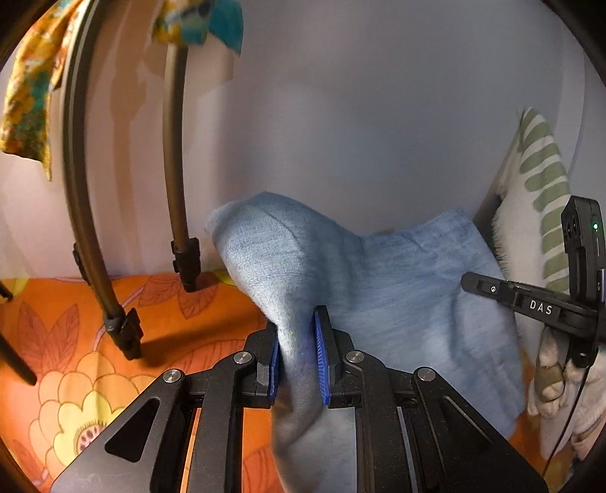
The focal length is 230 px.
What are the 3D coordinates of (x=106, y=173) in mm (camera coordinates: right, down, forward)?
(-154, -62, 131)

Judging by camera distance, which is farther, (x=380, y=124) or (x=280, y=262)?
(x=380, y=124)

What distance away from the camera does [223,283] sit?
9.02 inches

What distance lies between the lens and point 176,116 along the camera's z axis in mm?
116

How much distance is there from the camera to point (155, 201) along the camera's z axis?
16.6 centimetres

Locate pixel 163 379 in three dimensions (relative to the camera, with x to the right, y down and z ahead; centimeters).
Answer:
(-4.6, 4.4, 6.1)

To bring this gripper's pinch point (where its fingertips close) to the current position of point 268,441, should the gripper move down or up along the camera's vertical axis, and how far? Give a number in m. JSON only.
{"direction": "down", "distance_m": 0.096}

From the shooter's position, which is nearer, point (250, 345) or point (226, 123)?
point (250, 345)

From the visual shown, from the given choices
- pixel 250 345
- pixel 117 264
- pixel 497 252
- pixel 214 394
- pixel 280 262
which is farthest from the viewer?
pixel 497 252

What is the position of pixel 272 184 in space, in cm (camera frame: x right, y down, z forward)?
(-2.5, -6.1, 20.7)

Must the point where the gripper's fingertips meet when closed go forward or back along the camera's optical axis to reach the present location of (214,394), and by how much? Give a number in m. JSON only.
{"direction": "back", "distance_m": 0.073}

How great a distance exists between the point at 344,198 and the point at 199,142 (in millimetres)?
162

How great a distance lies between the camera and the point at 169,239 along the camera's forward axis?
0.631 ft

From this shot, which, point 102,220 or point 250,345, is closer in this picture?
point 250,345

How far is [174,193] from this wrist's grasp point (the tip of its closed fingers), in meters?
0.120

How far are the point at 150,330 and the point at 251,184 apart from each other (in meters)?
0.157

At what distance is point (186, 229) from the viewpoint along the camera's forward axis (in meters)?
0.175

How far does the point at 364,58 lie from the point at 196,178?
0.186 meters

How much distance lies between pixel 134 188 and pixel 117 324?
10.8 cm

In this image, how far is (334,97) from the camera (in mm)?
172

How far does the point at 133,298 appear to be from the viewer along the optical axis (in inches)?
6.99

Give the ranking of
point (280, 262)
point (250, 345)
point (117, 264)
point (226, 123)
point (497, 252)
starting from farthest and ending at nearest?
point (497, 252), point (117, 264), point (226, 123), point (280, 262), point (250, 345)

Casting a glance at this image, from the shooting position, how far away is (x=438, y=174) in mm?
287

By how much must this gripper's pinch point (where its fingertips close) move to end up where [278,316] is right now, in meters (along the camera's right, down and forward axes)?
(-0.008, -0.007, -0.034)

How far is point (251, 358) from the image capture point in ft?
0.251

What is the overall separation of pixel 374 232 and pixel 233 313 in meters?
0.213

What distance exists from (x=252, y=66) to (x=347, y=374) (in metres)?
0.199
